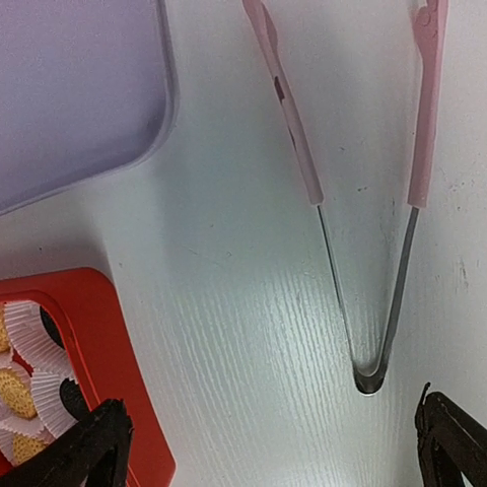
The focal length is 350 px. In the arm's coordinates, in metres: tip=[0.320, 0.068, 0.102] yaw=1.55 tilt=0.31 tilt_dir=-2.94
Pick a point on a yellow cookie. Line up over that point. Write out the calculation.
Yellow cookie: at (27, 446)
Where the gripper would land: (283, 306)
Offset right in the image ≈ -0.225 m
Offset up in the image ≈ -0.144 m
Image right, in the arm's axes = (cos(yaw), sin(yaw)) = (cos(1.55), sin(1.55)) = (0.021, 1.000)
Image up, in the arm's axes = (-sin(yaw), cos(yaw)) = (-1.000, 0.021)
Move = offset right × image right + offset up × image up = -0.225 × (0.021, 1.000) + (-0.144) × (-1.000, 0.021) = (0.139, -0.228) m
Goal = tip + move = (0.320, 0.068) + (0.139, -0.228) = (0.459, -0.160) m
Length of the move = √(0.139² + (-0.228)²) = 0.267 m
Lined up before moving (within 0.02 m)? 0.267 ≥ 0.02, so no
